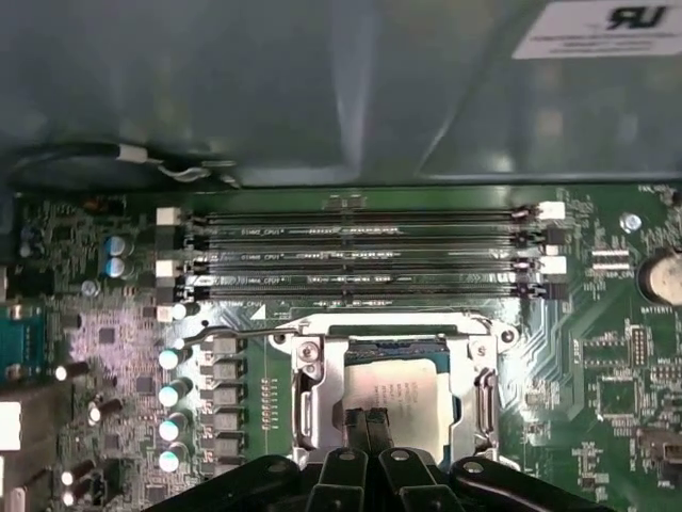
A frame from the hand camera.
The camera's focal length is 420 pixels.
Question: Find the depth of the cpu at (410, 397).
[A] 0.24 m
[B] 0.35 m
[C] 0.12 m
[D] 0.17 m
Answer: D

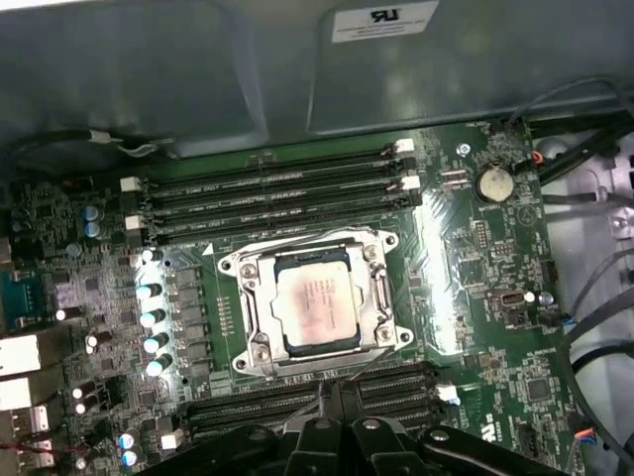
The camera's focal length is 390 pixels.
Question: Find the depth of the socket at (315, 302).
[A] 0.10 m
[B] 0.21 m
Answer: B

